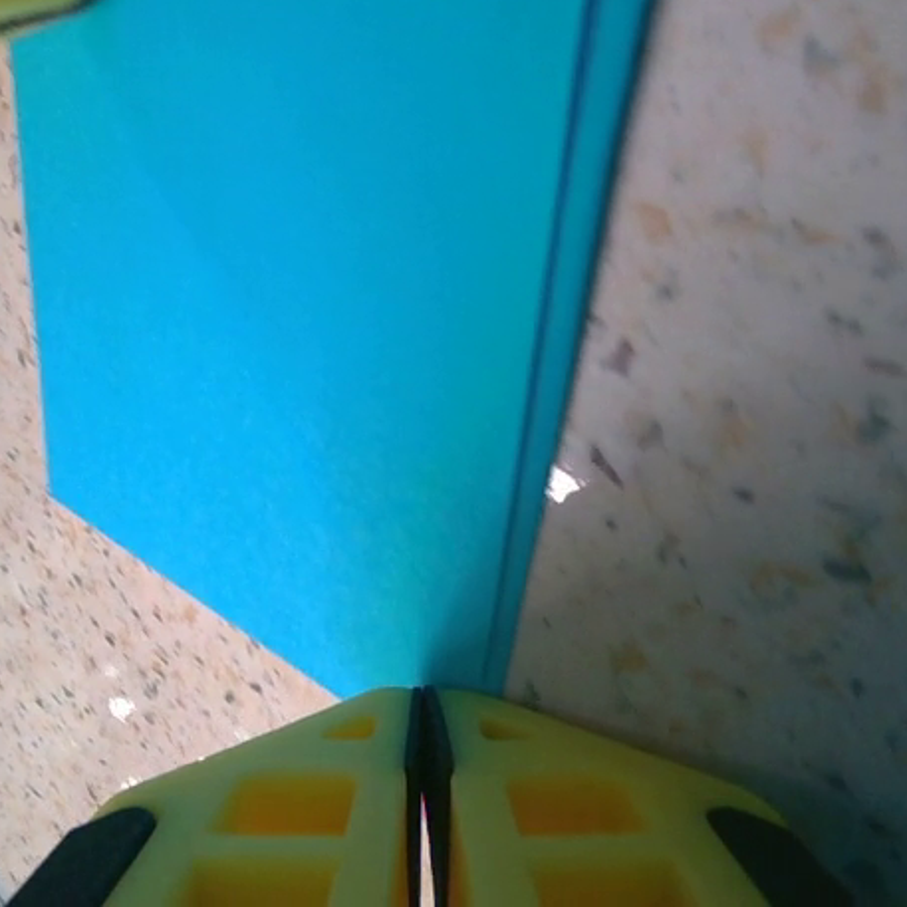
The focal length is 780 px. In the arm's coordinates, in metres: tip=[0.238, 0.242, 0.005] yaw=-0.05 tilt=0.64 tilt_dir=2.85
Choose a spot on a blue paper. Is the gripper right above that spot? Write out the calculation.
Blue paper: pixel (316, 181)
Spot straight below the gripper: (433, 723)
Offset right in the image: about -0.013 m
Offset up in the image: about 0.062 m
Image right, in the arm's axes = (cos(yaw), sin(yaw)) = (cos(-0.05), sin(-0.05)) = (0.999, -0.050)
Image up, in the arm's axes = (-sin(yaw), cos(yaw)) = (0.050, 0.999)
Move = offset right * image right + offset up * image up = -0.013 * (0.999, -0.050) + 0.062 * (0.050, 0.999) = (-0.010, 0.063) m
Target = tip + move = (0.238, 0.242) + (-0.010, 0.063) = (0.228, 0.305) m
Distance to move = sqrt((-0.010)^2 + 0.063^2) = 0.064 m
Lined up (within 0.02 m)? 0.064 >= 0.02, so no
